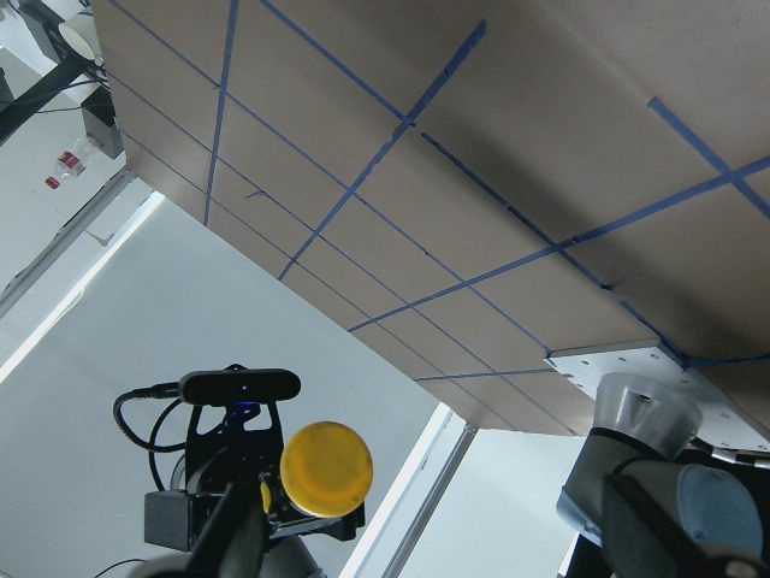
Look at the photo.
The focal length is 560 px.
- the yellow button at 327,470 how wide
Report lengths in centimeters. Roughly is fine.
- 4cm
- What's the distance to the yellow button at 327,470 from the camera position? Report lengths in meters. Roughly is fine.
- Its depth is about 0.23m.
